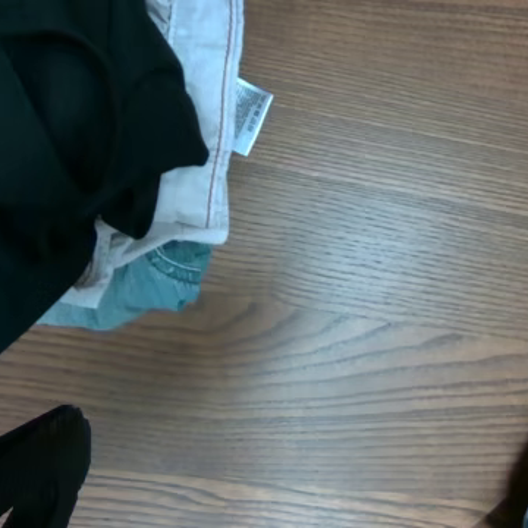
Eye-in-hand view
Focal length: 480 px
(1) With col = 1 - int(2 * x / width), which index would the black garment at (22, 119) get, column 0 or column 1?
Solution: Column 1.
(2) Panning which way, left or right, would be a mistake if you want the black garment at (22, 119) centred in the shot?
Solution: Right.
